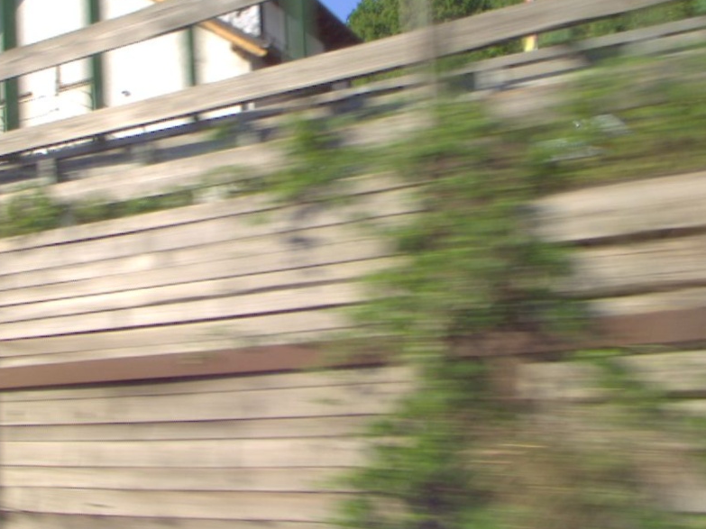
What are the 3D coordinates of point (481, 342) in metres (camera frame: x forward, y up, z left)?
(3.26, -0.28, -0.46)

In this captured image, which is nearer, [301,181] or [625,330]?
[625,330]

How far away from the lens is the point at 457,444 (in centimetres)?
314

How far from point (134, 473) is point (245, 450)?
23.3 inches

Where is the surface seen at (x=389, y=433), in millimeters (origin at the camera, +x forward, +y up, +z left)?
(3229, -594, -134)

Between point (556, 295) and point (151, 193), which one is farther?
point (151, 193)

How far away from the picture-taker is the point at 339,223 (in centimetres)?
361

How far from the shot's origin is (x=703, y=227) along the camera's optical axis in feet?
9.99

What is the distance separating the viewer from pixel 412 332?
3.36 metres

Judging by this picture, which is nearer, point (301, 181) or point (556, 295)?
point (556, 295)

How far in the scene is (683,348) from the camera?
298cm

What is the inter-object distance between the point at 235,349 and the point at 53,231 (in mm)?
1234

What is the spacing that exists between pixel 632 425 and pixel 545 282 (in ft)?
1.81

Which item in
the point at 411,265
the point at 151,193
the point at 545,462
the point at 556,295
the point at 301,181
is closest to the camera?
the point at 545,462

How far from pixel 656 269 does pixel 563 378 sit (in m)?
0.46

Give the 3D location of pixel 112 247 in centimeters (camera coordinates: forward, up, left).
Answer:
(406, 8, 112)

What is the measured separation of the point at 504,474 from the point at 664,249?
89 cm

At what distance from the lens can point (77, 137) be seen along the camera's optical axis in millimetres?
4530

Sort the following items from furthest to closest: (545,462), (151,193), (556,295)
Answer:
(151,193), (556,295), (545,462)

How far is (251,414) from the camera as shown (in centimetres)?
368

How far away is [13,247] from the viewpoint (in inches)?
174

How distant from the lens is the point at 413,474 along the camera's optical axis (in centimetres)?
316

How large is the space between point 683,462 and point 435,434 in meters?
0.85
